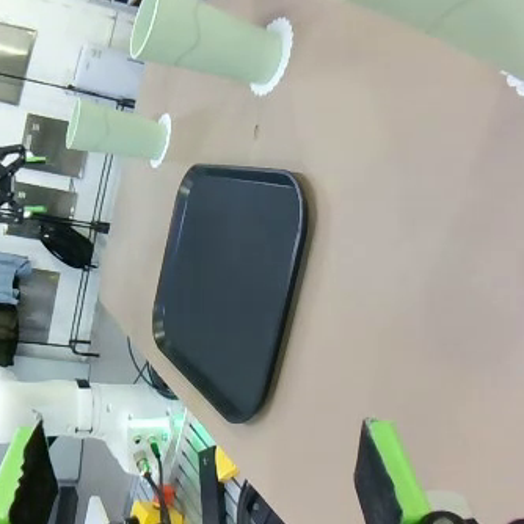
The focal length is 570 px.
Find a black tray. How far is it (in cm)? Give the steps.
Pixel: (240, 220)
Edge pixels: (204, 395), (251, 168)
Span in pixels = √((251 − 204)² + (395 − 168)²) = 232 px
Real span ≈ 26.5 cm
Distance from the camera = focal length × real span ÷ span in pixels = 570 × 26.5 ÷ 232 = 65.1 cm
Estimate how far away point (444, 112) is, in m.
0.373
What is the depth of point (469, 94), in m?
0.350
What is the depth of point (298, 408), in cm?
49.3
